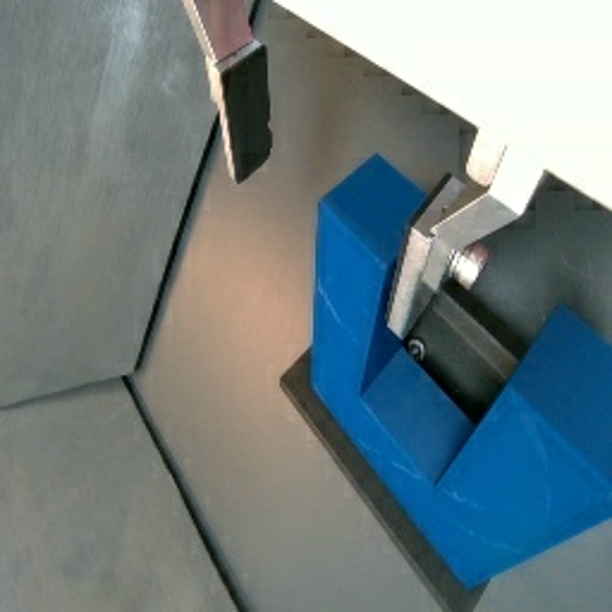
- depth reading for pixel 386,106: 20.8 cm.
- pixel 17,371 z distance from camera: 33.8 cm.
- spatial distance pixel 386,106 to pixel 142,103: 17.8 cm.
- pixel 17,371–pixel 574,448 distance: 40.9 cm.
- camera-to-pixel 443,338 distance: 18.6 cm.
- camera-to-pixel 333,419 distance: 19.6 cm.
